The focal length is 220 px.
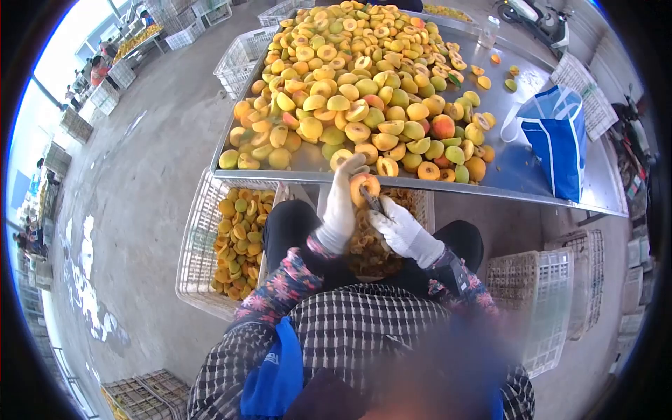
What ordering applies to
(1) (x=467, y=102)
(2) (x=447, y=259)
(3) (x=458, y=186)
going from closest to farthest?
1. (2) (x=447, y=259)
2. (3) (x=458, y=186)
3. (1) (x=467, y=102)

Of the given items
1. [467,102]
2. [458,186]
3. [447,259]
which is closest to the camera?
[447,259]

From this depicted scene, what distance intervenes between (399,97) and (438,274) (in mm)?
465

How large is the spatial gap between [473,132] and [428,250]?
38.5 centimetres

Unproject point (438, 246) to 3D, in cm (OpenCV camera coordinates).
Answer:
(17.1, 6.5, 32.3)

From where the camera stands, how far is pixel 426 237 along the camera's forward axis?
330 mm

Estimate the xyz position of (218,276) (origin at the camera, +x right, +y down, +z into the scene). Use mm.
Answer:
(-500, 298, 791)

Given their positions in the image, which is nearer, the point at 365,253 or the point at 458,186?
the point at 458,186

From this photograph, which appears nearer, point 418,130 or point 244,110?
point 418,130

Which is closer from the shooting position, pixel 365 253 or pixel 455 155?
pixel 455 155

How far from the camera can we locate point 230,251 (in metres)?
0.780

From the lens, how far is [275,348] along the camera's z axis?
22.5 cm

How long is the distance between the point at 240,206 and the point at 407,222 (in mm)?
708

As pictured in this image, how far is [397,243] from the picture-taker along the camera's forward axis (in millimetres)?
324

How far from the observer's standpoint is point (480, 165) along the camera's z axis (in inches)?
19.17

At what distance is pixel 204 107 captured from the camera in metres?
1.246

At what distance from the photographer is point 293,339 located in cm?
22.0

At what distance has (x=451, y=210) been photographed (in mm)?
849

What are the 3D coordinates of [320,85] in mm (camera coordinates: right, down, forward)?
(-39, -319, 502)

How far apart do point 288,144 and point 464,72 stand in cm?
78.5

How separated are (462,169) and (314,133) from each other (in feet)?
1.258

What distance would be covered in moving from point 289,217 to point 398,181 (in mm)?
259

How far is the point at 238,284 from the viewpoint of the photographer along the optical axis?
2.678 ft
